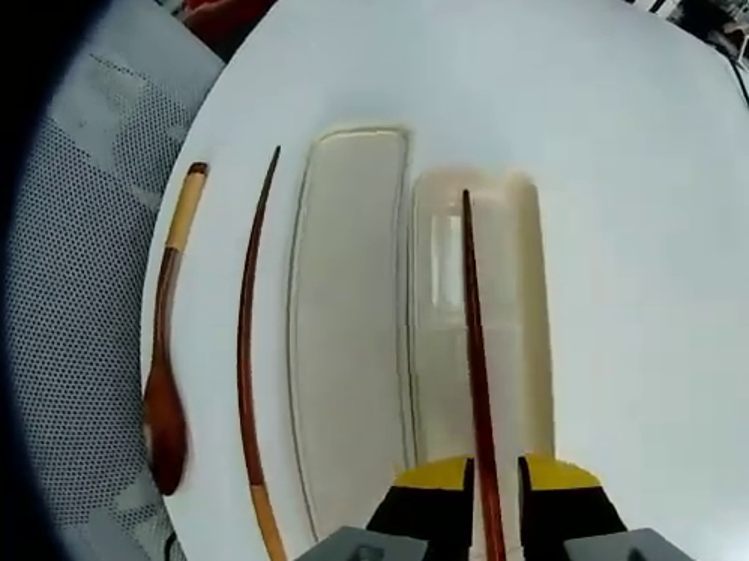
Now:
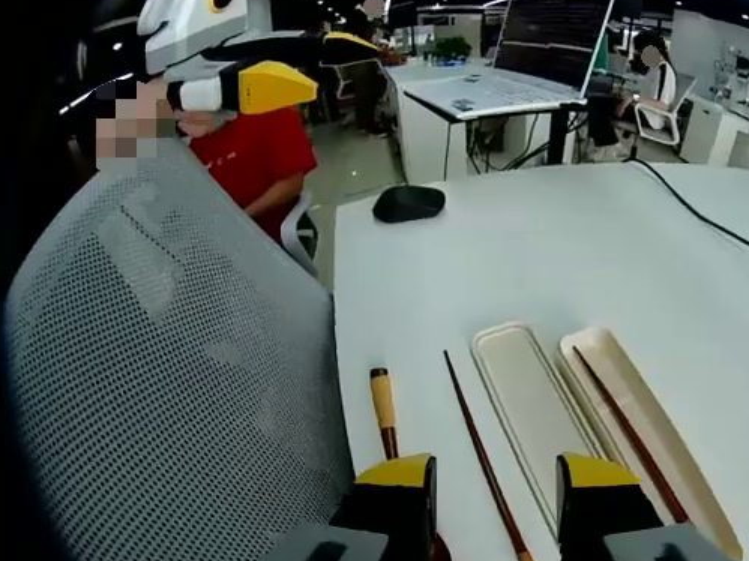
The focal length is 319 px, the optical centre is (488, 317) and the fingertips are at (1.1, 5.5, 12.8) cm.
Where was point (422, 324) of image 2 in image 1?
[282, 107]
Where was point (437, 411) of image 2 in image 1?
[227, 231]
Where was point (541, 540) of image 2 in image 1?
[284, 469]
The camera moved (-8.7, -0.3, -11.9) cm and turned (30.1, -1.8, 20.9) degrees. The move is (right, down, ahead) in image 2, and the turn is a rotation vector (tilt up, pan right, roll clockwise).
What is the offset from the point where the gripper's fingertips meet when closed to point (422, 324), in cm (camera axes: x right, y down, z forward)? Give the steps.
Match in image 1: (282, 107)
Lens distortion: too large to triangulate
Depth by eye ≈ 29.2 cm
Right of the camera = (x - centre x) · depth / focal length = (422 - 488) · 29.2 / 319 = -6.0 cm
Down from the camera = (y - centre y) · depth / focal length = (324 - 317) · 29.2 / 319 = 0.6 cm
Offset = (right, down, depth) - fingertips = (-6.0, 0.6, 29.2) - (1.1, 5.5, 12.8) = (-7.1, -4.9, 16.4) cm
Would closing now pinch that exact spot? no
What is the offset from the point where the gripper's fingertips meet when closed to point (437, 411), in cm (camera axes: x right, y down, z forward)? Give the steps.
Match in image 1: (227, 231)
Lens distortion: too large to triangulate
Depth by eye ≈ 23.6 cm
Right of the camera ≈ -3.9 cm
Down from the camera ≈ 7.3 cm
Offset = (right, down, depth) - fingertips = (-3.9, 7.3, 23.6) - (1.1, 5.5, 12.8) = (-5.0, 1.8, 10.8) cm
Would closing now pinch that exact spot? no
